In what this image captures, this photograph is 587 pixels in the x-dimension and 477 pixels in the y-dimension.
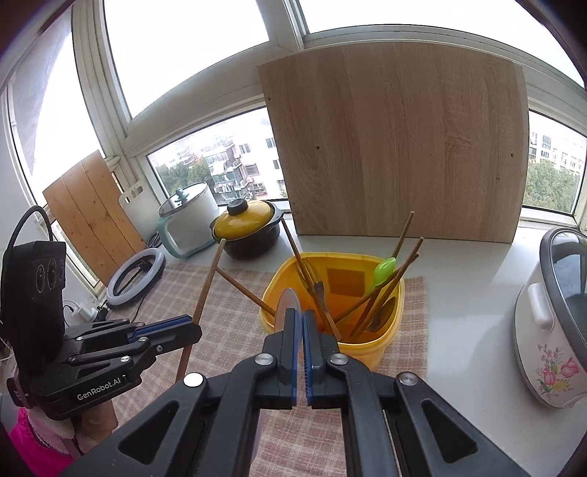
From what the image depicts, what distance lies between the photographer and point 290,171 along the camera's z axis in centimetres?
46.7

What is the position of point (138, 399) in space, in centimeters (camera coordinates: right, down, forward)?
(-31.2, 28.7, 29.7)

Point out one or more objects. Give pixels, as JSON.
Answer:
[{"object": "flowered rice cooker", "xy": [550, 323]}, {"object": "translucent white spoon", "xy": [285, 305]}, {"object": "ring light", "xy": [136, 275]}, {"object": "chopstick", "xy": [206, 283]}]

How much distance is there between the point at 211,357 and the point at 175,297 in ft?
0.720

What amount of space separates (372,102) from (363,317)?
0.361 metres

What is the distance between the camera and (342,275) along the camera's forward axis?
0.285 m

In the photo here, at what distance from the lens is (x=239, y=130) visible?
0.557 m

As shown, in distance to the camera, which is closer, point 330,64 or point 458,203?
point 330,64

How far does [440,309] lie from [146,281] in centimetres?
69.8

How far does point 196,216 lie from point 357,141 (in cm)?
44.3

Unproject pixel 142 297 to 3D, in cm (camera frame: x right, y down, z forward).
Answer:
(-43.5, 12.0, 52.3)

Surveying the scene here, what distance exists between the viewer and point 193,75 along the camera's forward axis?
0.403 metres

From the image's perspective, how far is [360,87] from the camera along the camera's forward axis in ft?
1.021

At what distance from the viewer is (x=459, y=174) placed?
1.098 ft

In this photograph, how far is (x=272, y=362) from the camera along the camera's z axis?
7.7 centimetres

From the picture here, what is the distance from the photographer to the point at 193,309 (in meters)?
0.455

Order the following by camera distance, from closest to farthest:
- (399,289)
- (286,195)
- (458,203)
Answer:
(399,289) < (458,203) < (286,195)

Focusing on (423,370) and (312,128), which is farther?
(312,128)
